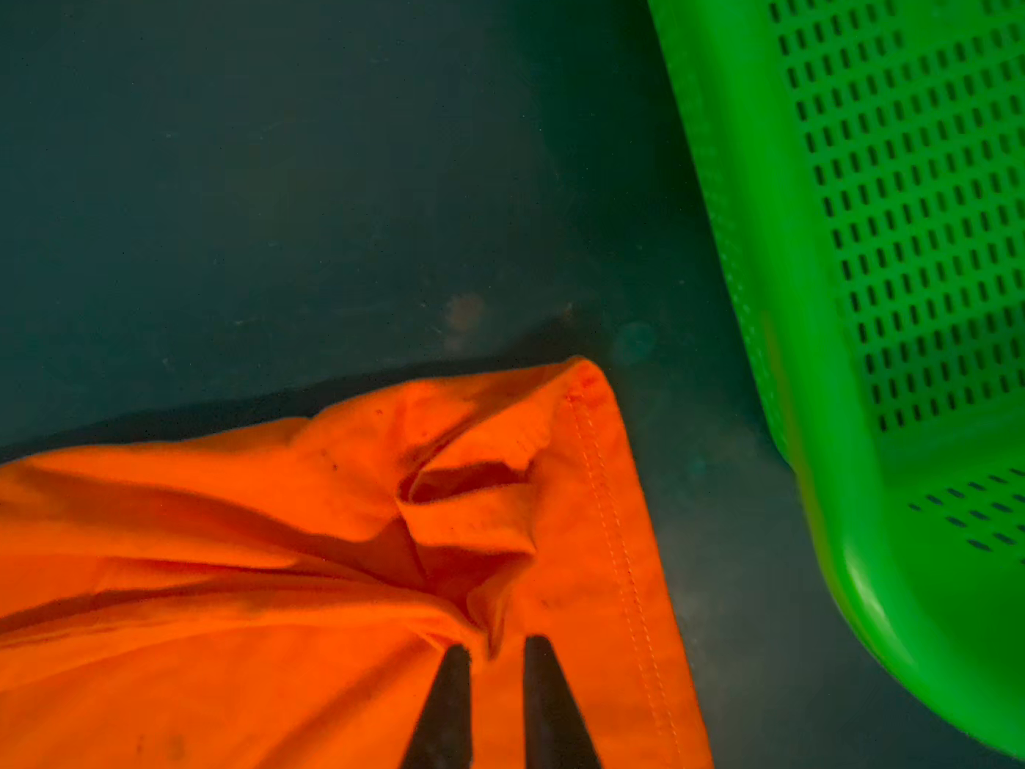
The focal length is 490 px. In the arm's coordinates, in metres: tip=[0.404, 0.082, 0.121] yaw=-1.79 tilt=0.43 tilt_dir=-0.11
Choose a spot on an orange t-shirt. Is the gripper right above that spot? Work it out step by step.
Orange t-shirt: pixel (109, 651)
Spot straight below the gripper: (489, 532)
Gap right in the picture: about -0.161 m
Gap up in the picture: about -0.052 m
Picture right, in the arm's axes = (cos(yaw), sin(yaw)) = (cos(-1.79), sin(-1.79)) = (-0.217, -0.976)
Picture up, in the arm's axes = (-sin(yaw), cos(yaw)) = (0.976, -0.217)
Move = gap right * picture right + gap up * picture up = -0.161 * (-0.217, -0.976) + (-0.052) * (0.976, -0.217) = (-0.016, 0.168) m
Goal = tip + move = (0.404, 0.082) + (-0.016, 0.168) = (0.388, 0.250) m
Length of the move = sqrt((-0.016)^2 + 0.168^2) = 0.169 m
Lined up (within 0.02 m)? 0.169 >= 0.02, so no
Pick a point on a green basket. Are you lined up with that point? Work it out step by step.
Green basket: pixel (940, 138)
Spot straight below the gripper: (489, 532)
Gap right in the picture: about 0.168 m
Gap up in the picture: about 0.137 m
Picture right, in the arm's axes = (cos(yaw), sin(yaw)) = (cos(-1.79), sin(-1.79)) = (-0.217, -0.976)
Picture up, in the arm's axes = (-sin(yaw), cos(yaw)) = (0.976, -0.217)
Move = gap right * picture right + gap up * picture up = 0.168 * (-0.217, -0.976) + 0.137 * (0.976, -0.217) = (0.097, -0.194) m
Goal = tip + move = (0.404, 0.082) + (0.097, -0.194) = (0.501, -0.112) m
Length of the move = sqrt(0.097^2 + (-0.194)^2) = 0.217 m
Lined up (within 0.02 m)? 0.217 >= 0.02, so no
